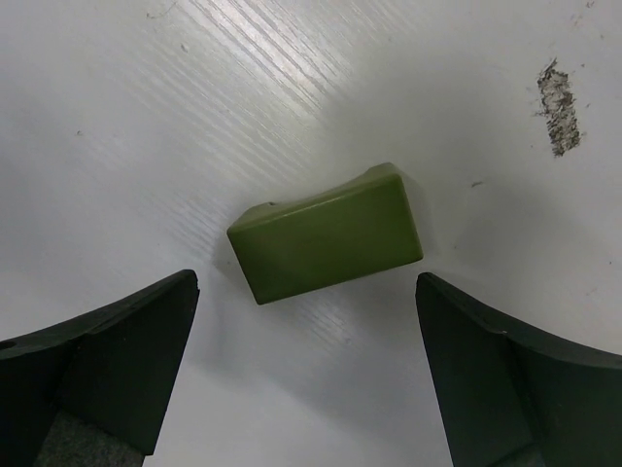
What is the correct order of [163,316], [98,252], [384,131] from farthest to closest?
[98,252] > [384,131] > [163,316]

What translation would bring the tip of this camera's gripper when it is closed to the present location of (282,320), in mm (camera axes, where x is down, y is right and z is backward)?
(20, -11, -19)

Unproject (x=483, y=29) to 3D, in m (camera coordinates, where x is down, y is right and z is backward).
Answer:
(-0.068, 0.055, -0.127)

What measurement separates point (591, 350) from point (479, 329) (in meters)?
0.022

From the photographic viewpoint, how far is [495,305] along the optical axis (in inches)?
6.18

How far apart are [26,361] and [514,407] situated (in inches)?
3.52

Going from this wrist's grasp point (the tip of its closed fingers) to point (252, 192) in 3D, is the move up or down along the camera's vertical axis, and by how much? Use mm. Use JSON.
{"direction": "up", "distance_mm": 34}

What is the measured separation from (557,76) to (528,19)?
0.070 feet

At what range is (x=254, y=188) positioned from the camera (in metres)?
0.151

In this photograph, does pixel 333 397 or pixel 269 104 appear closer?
pixel 269 104

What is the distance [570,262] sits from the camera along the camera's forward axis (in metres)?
0.148

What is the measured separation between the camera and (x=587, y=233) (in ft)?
0.474

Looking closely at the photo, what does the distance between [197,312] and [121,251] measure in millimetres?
42

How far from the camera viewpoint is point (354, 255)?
125mm

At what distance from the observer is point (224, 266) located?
0.533 ft

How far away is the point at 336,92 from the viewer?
137 millimetres

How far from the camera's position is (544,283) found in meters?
0.152

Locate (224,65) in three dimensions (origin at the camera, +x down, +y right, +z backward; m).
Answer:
(-0.060, -0.035, -0.138)

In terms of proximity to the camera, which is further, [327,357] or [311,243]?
[327,357]

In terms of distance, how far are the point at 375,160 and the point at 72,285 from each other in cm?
14.7

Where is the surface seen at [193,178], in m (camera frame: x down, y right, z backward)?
(-0.021, -0.050, -0.152)

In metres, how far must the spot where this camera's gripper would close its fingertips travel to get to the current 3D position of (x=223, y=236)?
0.039

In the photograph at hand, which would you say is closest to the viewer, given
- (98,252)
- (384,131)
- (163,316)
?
(163,316)

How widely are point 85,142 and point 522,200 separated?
0.172m

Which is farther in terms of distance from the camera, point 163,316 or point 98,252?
point 98,252

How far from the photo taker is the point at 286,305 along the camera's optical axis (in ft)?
0.544

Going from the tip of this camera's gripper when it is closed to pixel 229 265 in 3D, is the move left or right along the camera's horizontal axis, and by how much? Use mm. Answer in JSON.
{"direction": "left", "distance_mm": 32}
